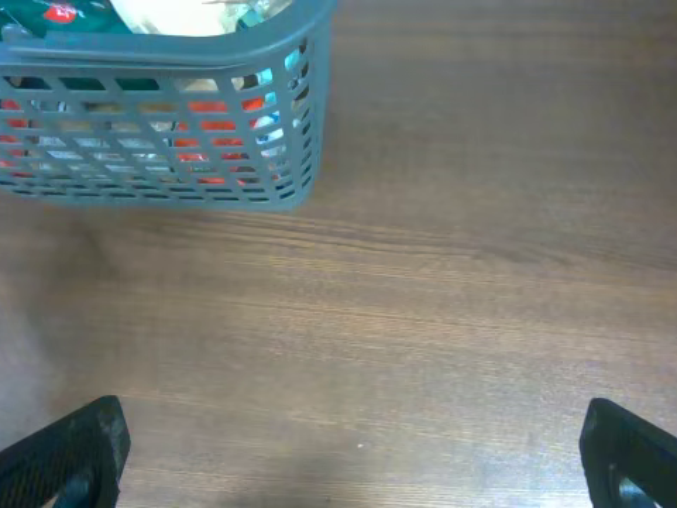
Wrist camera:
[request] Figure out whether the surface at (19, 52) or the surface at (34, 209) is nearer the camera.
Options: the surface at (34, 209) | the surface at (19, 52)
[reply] the surface at (19, 52)
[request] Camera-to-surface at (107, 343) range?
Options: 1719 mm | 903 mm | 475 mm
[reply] 475 mm
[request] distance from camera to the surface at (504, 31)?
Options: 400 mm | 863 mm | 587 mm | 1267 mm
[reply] 587 mm
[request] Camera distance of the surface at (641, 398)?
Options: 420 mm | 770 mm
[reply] 420 mm
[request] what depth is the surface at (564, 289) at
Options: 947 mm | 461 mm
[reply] 461 mm
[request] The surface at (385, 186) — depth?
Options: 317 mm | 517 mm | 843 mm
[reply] 517 mm
